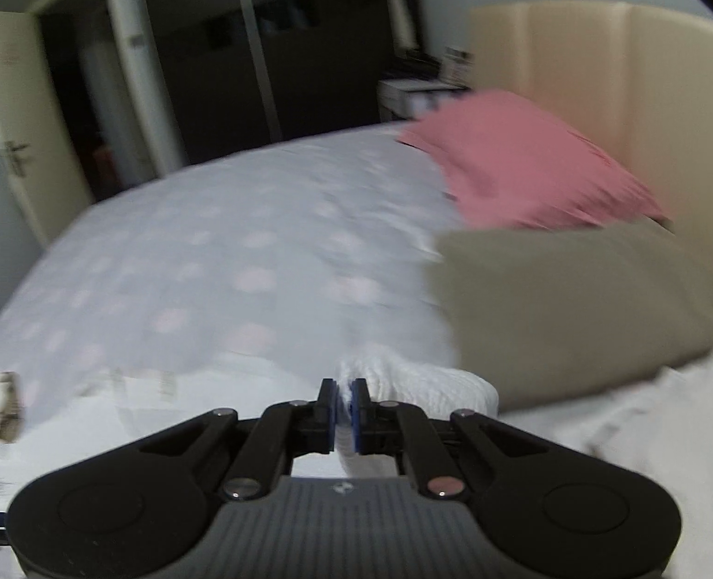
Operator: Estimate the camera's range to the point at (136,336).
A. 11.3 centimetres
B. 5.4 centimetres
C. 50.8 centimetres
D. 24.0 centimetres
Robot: C
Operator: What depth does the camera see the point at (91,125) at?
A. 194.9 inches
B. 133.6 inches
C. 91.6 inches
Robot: C
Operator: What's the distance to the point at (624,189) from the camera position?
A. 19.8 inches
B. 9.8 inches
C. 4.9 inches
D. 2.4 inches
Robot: A
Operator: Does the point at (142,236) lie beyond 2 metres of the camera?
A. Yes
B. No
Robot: B
